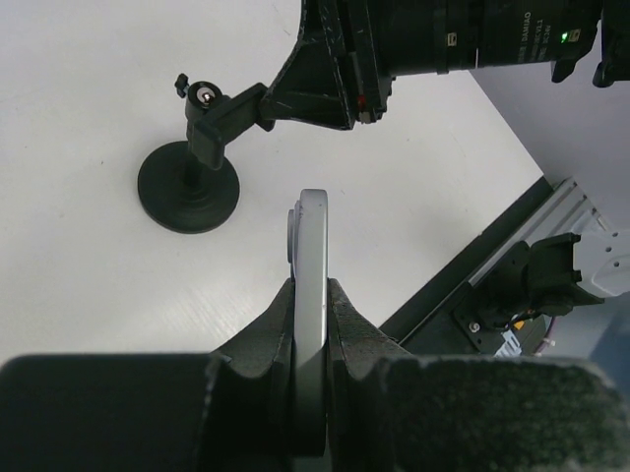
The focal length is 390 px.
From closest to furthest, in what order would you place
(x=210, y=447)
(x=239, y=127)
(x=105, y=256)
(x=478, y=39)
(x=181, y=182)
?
(x=210, y=447) < (x=478, y=39) < (x=239, y=127) < (x=105, y=256) < (x=181, y=182)

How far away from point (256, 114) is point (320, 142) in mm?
237

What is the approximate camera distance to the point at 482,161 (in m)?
0.634

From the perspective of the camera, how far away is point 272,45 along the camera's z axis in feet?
1.800

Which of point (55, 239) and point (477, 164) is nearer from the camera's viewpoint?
point (55, 239)

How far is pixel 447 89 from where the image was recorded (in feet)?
2.142

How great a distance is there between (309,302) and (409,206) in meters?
0.479

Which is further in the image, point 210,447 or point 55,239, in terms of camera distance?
point 55,239

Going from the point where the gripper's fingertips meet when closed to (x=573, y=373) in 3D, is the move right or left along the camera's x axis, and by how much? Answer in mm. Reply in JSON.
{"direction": "right", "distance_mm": 24}

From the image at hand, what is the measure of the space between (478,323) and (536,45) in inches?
16.25

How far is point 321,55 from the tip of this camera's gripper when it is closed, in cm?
16.2

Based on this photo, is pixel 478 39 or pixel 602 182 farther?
pixel 602 182

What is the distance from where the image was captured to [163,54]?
0.484 m

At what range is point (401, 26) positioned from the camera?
210 millimetres

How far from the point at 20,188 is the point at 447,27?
41.5cm

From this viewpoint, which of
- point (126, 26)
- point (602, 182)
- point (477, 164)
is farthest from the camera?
point (602, 182)

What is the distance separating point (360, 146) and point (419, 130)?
11.6 centimetres

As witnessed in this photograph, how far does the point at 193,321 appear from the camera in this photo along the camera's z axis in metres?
0.408

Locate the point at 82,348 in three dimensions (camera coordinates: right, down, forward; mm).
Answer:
(-225, 102, 366)

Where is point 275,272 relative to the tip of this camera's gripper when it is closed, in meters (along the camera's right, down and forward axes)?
(-0.048, 0.019, 0.307)

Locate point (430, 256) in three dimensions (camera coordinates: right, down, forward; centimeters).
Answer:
(16.0, 2.0, 54.3)

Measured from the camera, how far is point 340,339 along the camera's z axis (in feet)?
0.286

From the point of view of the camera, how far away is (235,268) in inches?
17.32

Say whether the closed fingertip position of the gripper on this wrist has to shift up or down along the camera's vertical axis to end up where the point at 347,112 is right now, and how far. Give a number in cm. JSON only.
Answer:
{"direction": "up", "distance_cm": 10.2}

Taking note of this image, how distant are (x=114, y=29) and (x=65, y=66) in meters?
0.080

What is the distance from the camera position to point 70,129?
418 millimetres

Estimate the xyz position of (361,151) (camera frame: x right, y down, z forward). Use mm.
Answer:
(63, -129, 551)
